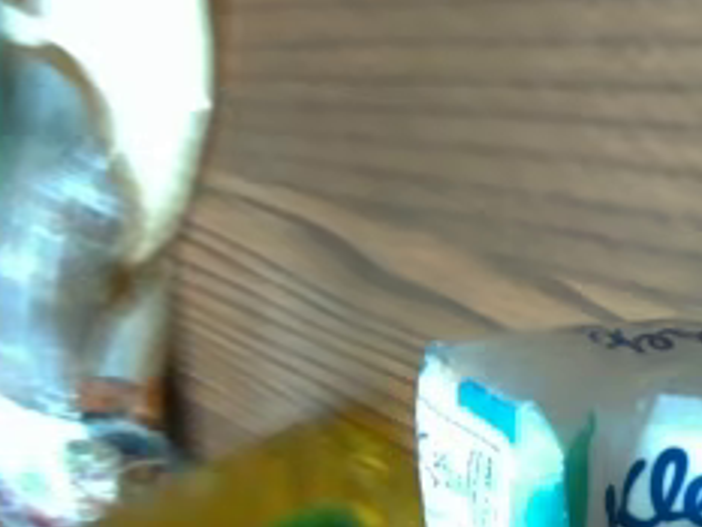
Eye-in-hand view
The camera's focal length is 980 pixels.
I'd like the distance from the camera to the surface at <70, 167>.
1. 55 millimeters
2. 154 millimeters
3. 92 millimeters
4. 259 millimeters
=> 4. 259 millimeters
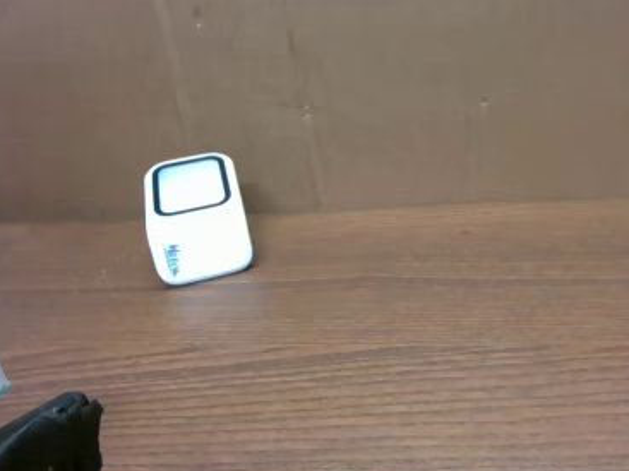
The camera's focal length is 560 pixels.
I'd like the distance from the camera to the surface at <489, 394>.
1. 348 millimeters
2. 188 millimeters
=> 1. 348 millimeters
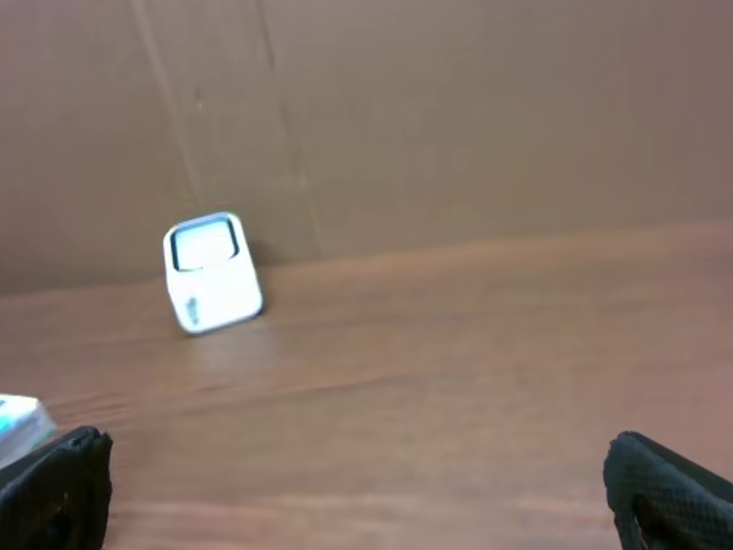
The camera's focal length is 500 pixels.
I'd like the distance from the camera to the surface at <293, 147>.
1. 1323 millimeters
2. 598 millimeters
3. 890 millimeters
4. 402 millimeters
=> 2. 598 millimeters
